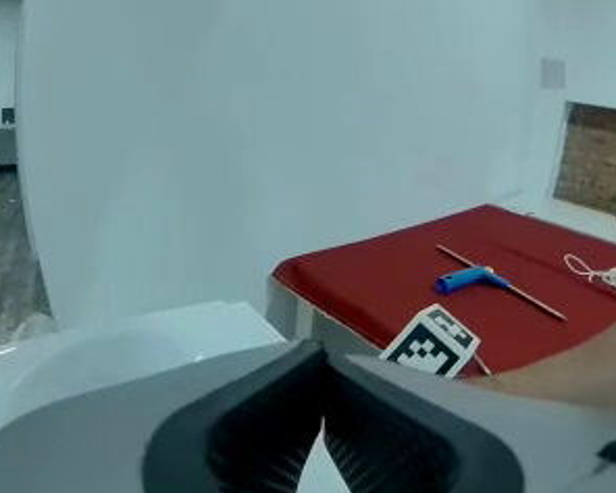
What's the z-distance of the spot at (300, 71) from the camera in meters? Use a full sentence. The estimated depth of the spot at (300, 71) from the camera is 0.481 m.
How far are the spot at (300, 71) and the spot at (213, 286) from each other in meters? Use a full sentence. Measured point to point, the spot at (300, 71) and the spot at (213, 286) are 0.396 m apart.
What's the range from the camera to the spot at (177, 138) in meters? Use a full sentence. The spot at (177, 138) appears at a camera distance of 0.401 m.
